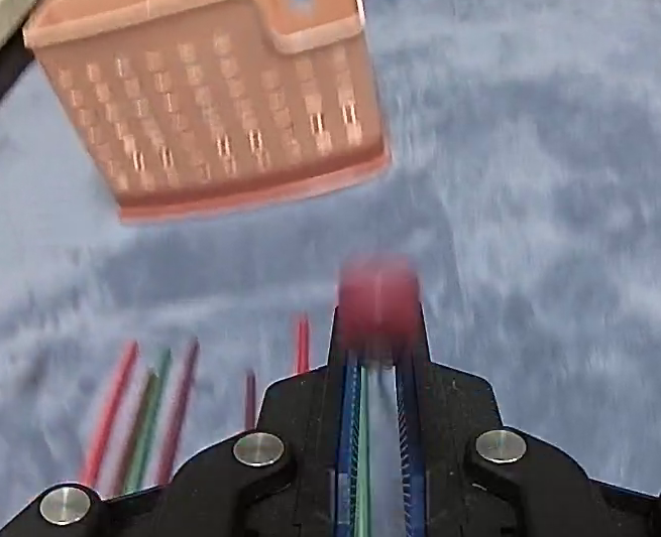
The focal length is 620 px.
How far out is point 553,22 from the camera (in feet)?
1.49

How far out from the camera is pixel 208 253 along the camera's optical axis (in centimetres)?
37.4

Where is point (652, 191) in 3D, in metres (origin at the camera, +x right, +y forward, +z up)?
(0.186, 0.327, 0.040)

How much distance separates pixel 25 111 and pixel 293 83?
1.072ft

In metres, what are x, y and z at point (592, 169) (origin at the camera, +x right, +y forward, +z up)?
(0.156, 0.347, 0.056)

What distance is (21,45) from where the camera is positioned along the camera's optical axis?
0.64 metres

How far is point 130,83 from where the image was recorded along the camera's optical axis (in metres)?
0.32

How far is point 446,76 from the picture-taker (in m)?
0.43

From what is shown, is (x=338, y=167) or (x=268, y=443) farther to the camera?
(x=338, y=167)

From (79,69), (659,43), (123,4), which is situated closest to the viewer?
(79,69)

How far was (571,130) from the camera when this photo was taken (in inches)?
14.61

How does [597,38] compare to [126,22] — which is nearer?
[126,22]

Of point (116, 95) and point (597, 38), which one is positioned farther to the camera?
point (597, 38)

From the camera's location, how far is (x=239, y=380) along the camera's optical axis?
0.32 metres

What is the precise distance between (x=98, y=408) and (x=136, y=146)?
0.15 metres

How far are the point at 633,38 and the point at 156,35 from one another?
0.36 m

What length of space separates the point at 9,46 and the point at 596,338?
66.2cm

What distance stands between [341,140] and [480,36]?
177 mm

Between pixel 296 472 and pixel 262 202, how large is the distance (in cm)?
32.3

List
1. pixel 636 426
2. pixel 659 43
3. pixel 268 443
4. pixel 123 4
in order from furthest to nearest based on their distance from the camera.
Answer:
pixel 659 43 → pixel 123 4 → pixel 636 426 → pixel 268 443

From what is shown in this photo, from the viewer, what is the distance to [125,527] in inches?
2.73

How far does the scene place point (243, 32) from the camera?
299 mm

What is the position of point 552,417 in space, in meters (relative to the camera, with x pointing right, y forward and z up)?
(0.099, 0.268, -0.071)
